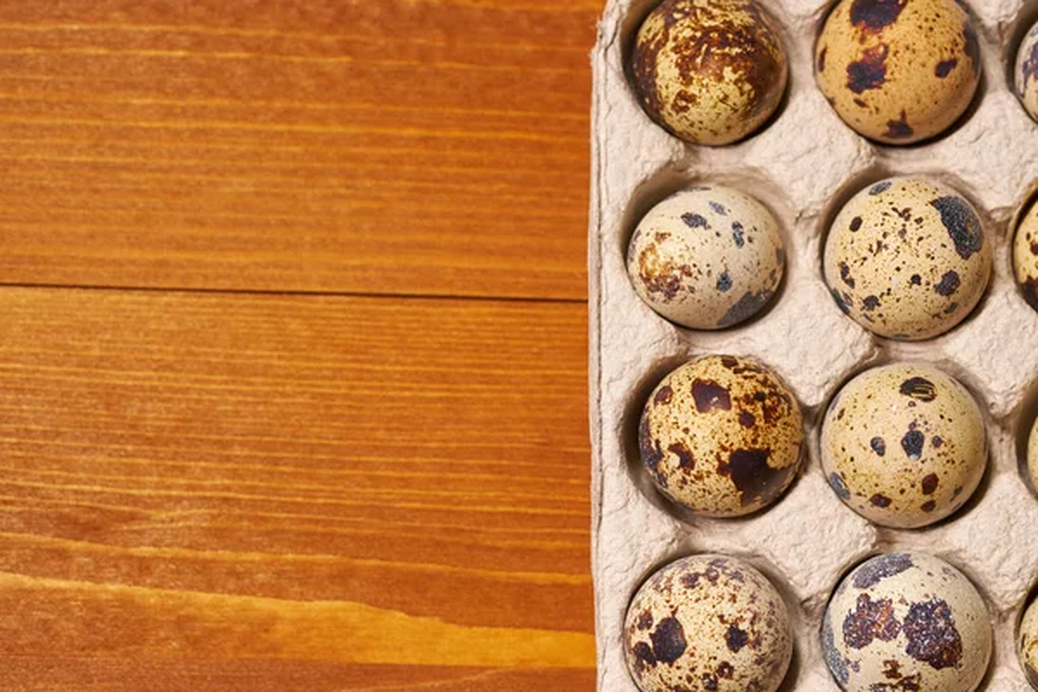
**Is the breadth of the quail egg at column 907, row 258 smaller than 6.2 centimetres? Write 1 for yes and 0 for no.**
1

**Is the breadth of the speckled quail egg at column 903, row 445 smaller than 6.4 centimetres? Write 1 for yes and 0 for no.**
1

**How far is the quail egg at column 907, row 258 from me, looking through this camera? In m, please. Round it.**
0.33 metres

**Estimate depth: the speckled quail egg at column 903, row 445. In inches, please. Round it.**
13 inches

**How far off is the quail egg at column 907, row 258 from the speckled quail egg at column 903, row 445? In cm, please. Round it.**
3 centimetres

